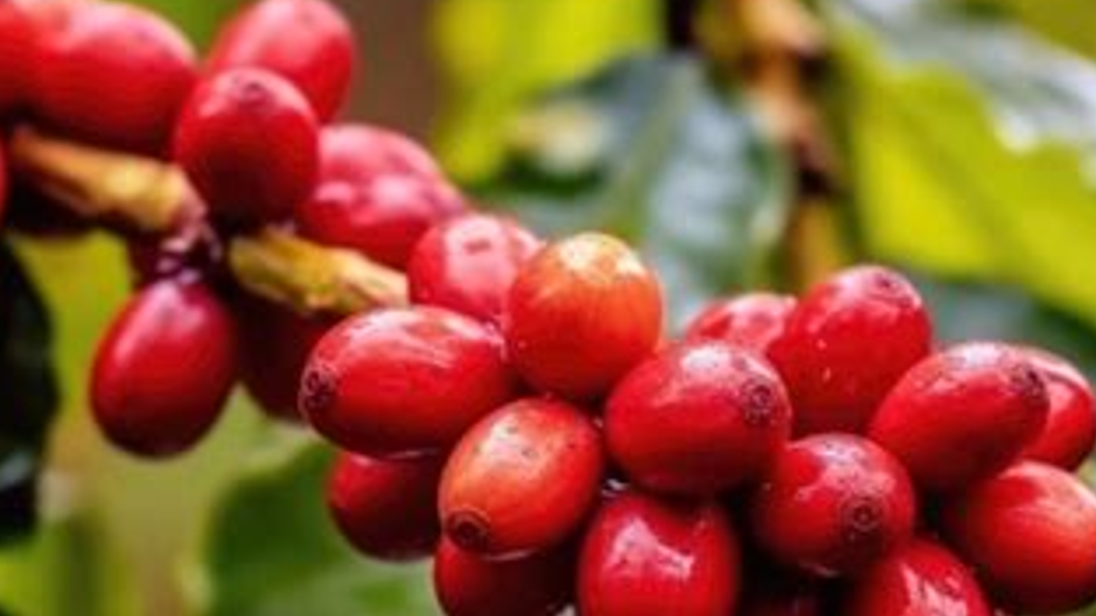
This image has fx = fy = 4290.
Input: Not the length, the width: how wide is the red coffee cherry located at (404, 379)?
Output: About 10 millimeters, judging by the image.
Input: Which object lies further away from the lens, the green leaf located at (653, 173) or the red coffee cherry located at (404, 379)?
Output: I think the green leaf.
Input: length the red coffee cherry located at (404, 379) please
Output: close to 14 millimeters
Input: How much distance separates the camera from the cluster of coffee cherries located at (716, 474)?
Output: Roughly 292 millimeters.
